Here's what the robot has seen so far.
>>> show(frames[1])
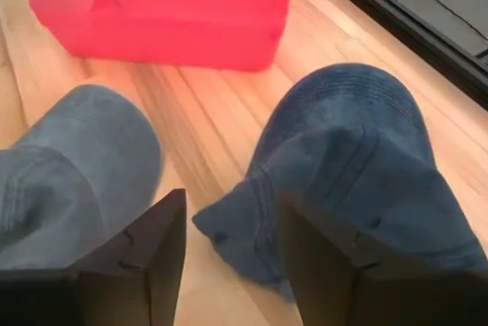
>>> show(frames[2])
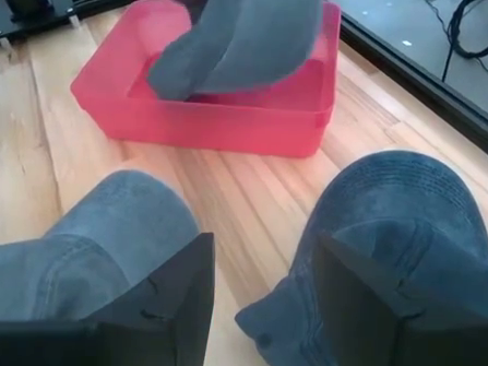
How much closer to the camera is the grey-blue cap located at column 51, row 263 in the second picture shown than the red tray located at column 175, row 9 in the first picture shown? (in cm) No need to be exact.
17cm.
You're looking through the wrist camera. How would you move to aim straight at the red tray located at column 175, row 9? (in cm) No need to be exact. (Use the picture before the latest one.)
5cm left, 7cm up.
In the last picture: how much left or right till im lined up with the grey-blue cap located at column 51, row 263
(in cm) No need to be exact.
13cm left.
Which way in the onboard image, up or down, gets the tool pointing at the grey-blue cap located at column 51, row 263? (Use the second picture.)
Down.
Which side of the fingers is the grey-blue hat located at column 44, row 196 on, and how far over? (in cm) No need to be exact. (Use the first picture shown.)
12cm left.
